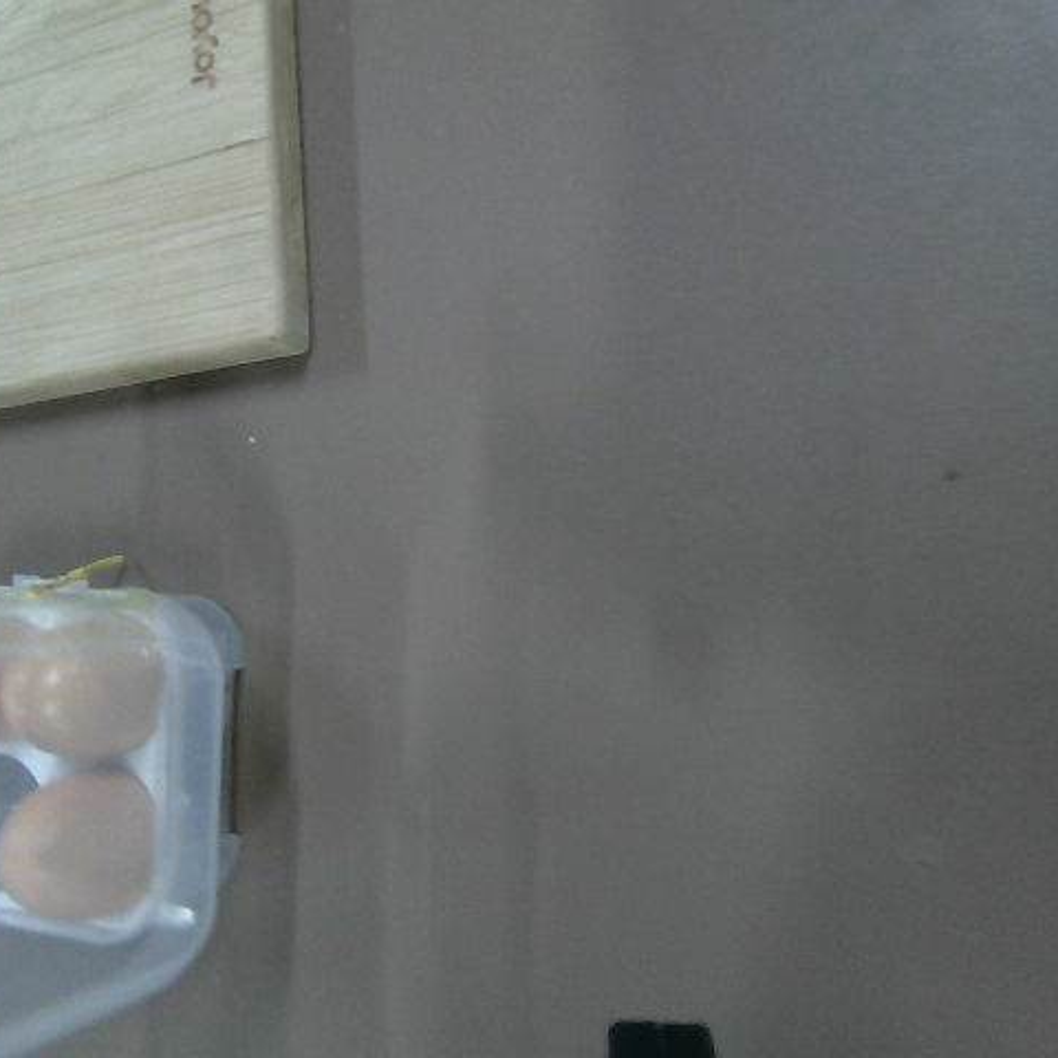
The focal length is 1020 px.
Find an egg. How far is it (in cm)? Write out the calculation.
Position in the image: (76, 858)
Endpoints: (74, 774), (74, 920)
Size in the image = 920 − 774 = 146 px
Actual size ≈ 4.0 cm
Depth = focal length × actual size ÷ size in the image = 1020 × 4.0 ÷ 146 = 27.9 cm
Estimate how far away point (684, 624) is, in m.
0.278
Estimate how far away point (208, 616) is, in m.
0.322
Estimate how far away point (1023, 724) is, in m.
0.248
